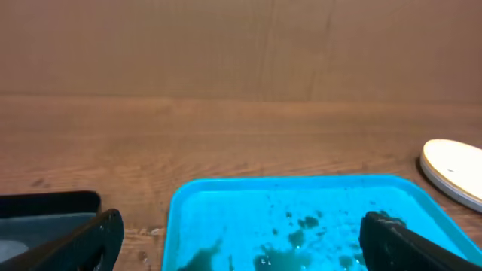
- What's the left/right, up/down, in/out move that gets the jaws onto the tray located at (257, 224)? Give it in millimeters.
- Shift 22mm to the right, 188mm down and 180mm forward.
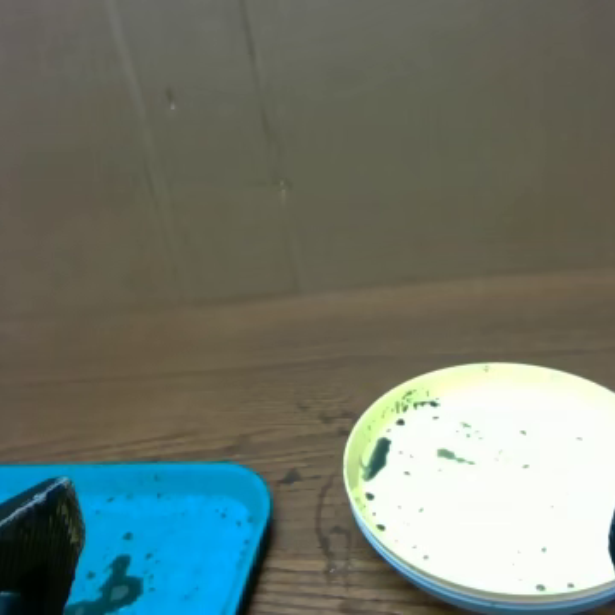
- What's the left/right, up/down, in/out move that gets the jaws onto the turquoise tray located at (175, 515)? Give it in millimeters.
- Shift 109mm to the left, 198mm down and 193mm forward.
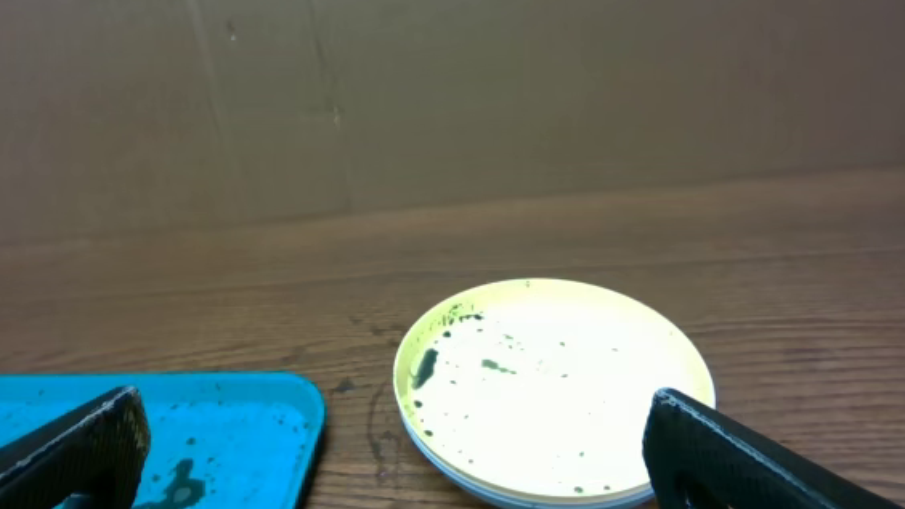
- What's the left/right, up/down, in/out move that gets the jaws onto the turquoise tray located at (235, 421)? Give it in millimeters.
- Shift 109mm to the left, 198mm down and 193mm forward.
